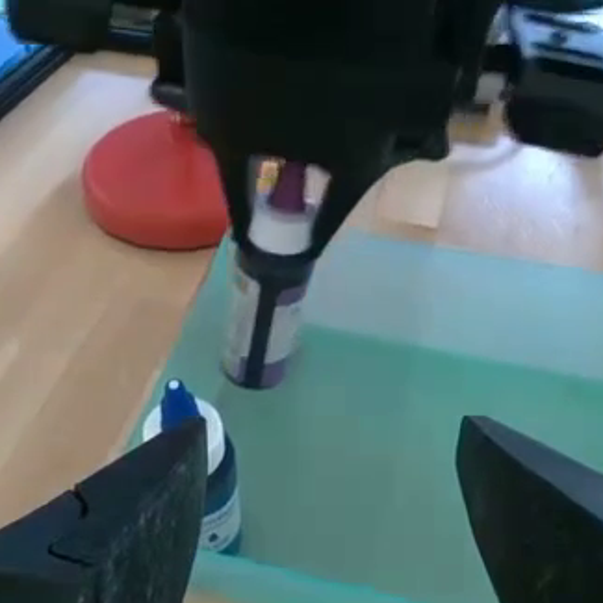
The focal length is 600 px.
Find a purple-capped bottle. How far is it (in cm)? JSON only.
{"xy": [275, 269], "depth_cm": 24.2}
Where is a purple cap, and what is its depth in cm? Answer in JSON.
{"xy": [286, 197], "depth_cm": 22.5}
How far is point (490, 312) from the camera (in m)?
0.354
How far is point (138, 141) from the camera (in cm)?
44.8
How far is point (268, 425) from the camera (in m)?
0.321
